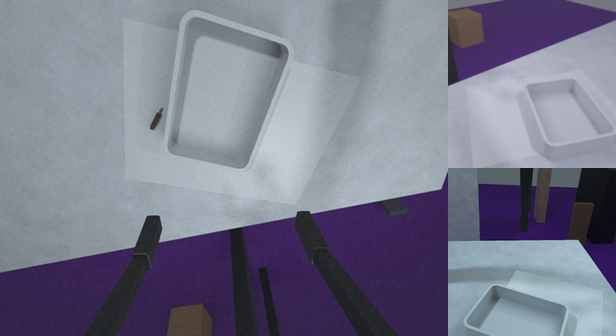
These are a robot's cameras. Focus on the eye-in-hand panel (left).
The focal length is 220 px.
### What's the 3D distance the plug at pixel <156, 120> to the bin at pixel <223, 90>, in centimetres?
Around 14.6 cm.

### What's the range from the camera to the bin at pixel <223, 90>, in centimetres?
Around 42.6 cm.

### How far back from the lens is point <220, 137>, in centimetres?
Around 47.9 cm.

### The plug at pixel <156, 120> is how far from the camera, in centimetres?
Around 44.6 cm.

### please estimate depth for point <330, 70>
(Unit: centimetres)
Around 41.4 cm.

